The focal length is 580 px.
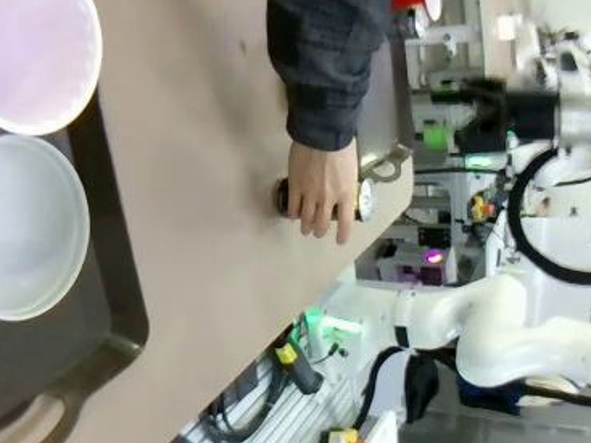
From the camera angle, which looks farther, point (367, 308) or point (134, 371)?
point (367, 308)

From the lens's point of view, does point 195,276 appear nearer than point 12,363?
No

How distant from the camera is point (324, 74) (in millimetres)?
529

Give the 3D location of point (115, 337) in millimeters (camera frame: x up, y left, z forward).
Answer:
(-98, 156, 481)

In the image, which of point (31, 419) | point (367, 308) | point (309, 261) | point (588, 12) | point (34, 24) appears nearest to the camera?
point (34, 24)

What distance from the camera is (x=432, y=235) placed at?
2.961 m

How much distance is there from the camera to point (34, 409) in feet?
1.366

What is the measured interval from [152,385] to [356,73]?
14.20 inches

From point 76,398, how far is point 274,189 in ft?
1.263

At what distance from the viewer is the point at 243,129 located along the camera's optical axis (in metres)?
0.665

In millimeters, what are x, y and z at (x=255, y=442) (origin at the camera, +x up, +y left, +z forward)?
(-404, 74, 1020)

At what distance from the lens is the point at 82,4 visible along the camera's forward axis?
289mm

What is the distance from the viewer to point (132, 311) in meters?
0.480

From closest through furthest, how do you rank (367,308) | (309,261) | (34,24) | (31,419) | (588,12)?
(34,24) < (31,419) < (309,261) < (367,308) < (588,12)

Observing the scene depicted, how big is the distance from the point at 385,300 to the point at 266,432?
0.387 metres

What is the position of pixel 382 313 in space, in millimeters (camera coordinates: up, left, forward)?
(-194, -187, 1228)

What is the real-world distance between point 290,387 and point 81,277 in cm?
75.0

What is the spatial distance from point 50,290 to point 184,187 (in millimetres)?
227

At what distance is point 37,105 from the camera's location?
29.6 centimetres

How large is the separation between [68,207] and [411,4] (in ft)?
2.259

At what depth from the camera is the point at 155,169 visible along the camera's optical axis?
1.760ft

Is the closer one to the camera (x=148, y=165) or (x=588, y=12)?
(x=148, y=165)

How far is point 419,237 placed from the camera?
3000 mm
